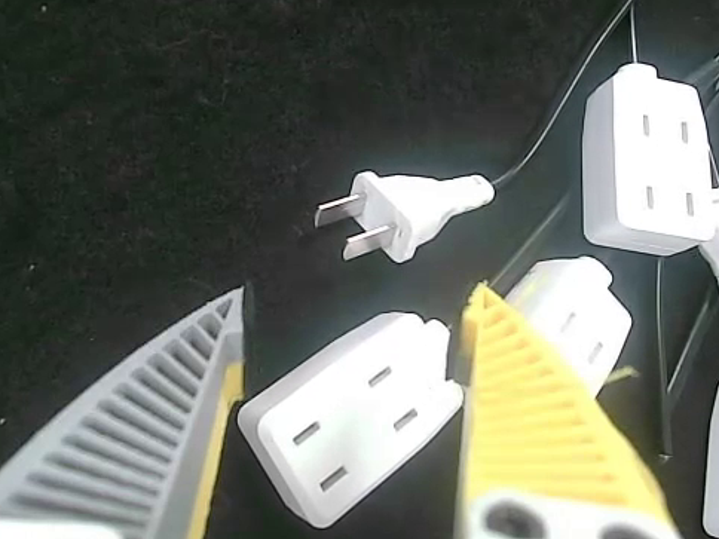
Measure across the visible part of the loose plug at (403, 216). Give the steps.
True size ≈ 2.1 cm
Edges: (401, 262), (405, 176)
Size in the image = sqrt((405 - 401)^2 + (262 - 176)^2) = 86 px
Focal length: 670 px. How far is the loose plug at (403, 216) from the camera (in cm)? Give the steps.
Distance from the camera = focal length * true size / size in the image = 670 * 2.1 / 86 = 16.4 cm
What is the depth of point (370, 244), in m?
0.158
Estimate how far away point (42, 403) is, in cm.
14.4
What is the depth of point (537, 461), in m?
0.093
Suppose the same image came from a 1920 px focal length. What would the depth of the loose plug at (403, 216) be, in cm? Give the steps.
Distance from the camera = focal length * true size / size in the image = 1920 * 2.1 / 86 = 46.9 cm
